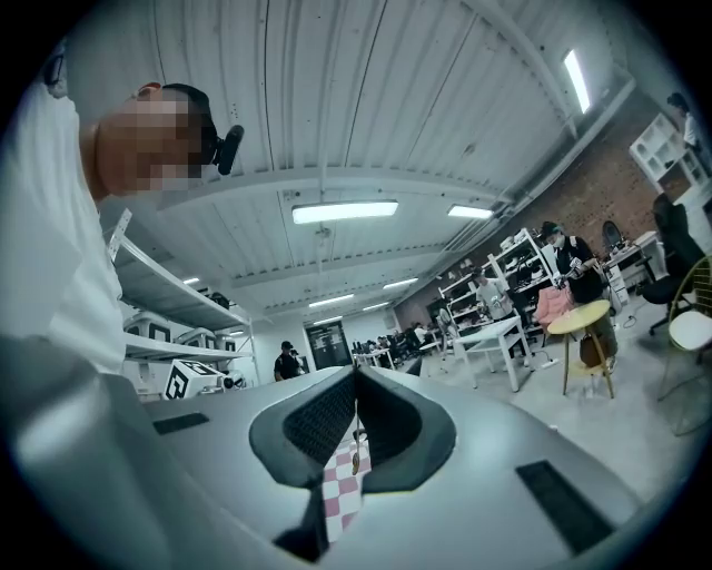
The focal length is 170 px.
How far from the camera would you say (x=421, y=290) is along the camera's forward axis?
5.229m

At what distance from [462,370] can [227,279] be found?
15.621ft

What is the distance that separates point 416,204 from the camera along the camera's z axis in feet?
8.180

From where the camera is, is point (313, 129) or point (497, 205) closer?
point (313, 129)

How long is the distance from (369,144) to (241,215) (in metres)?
1.634

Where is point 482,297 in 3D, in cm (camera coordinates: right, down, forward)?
(199.0, 24.3, 230.2)

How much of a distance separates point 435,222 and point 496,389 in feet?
10.048

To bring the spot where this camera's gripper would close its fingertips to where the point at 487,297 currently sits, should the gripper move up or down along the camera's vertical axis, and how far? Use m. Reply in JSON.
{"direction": "down", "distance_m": 0.184}

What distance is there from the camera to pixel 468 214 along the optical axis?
2.404 meters

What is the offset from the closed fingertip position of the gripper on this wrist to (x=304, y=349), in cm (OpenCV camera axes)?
(-144.4, 176.9, 419.1)

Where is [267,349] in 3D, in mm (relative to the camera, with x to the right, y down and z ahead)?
(-2409, 1787, 4017)

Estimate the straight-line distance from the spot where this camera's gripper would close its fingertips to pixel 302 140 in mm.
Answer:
1777

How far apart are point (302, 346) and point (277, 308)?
1230 millimetres

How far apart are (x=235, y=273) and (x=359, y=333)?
377.8 cm

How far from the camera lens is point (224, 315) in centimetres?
144.1

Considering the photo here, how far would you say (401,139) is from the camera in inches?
55.75

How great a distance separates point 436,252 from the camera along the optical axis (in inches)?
159.78

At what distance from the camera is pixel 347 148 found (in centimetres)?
140.0

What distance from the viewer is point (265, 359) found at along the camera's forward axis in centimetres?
390.8

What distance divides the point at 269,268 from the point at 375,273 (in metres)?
2.562

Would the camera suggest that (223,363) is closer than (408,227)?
Yes

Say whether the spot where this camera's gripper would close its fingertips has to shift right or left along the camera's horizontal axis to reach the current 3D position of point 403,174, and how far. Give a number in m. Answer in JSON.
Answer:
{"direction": "right", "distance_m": 0.558}

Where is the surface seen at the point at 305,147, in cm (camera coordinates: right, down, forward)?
(-47.9, -124.8, 126.5)

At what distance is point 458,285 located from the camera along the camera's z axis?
14.371 feet

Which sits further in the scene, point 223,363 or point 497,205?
point 497,205

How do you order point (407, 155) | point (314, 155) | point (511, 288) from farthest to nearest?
point (511, 288) → point (407, 155) → point (314, 155)

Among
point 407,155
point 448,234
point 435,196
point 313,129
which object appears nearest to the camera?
point 313,129
